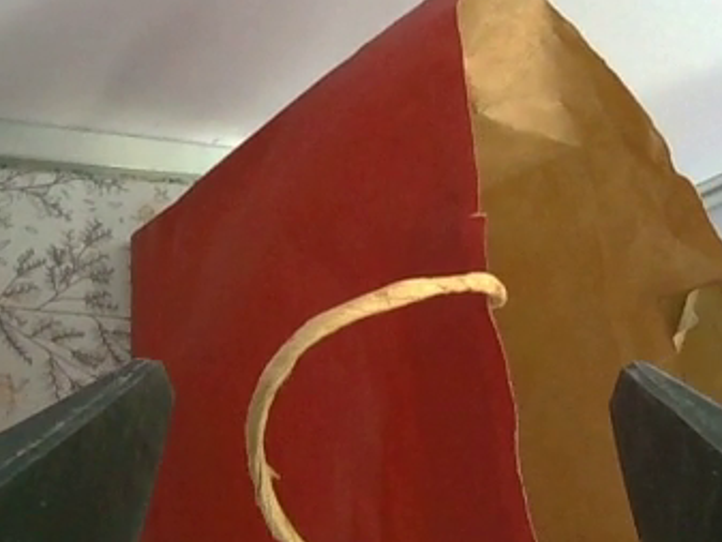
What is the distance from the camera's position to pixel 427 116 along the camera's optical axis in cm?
24.3

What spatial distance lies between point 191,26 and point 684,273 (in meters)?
0.25

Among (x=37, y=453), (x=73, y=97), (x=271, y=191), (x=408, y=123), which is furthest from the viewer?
(x=73, y=97)

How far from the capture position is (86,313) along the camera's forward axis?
1.413 ft

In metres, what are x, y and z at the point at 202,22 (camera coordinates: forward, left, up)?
(0.402, 0.075, 0.119)

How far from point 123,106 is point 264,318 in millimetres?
224

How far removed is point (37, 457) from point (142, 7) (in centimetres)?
31.8

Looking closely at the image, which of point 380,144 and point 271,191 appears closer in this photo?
point 380,144

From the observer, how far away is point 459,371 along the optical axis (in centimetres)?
21.2

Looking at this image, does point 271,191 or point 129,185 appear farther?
point 129,185

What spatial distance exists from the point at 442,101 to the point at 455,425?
92 millimetres

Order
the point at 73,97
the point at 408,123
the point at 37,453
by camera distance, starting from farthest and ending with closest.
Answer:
the point at 73,97, the point at 408,123, the point at 37,453

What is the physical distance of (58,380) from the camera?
1.336ft

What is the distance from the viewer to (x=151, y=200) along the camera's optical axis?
48.2cm

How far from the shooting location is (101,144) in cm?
47.9

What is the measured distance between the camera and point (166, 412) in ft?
0.50

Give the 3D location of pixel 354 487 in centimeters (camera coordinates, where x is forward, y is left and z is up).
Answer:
(24.0, 0.2, -6.2)

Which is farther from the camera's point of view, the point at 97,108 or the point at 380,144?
the point at 97,108

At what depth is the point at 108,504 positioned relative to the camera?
12.0cm

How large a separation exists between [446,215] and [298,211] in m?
0.07

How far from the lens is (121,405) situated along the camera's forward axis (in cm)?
12.5

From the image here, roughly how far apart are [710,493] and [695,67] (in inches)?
22.92

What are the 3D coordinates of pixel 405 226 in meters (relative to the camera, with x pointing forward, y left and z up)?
(0.240, -0.013, 0.013)
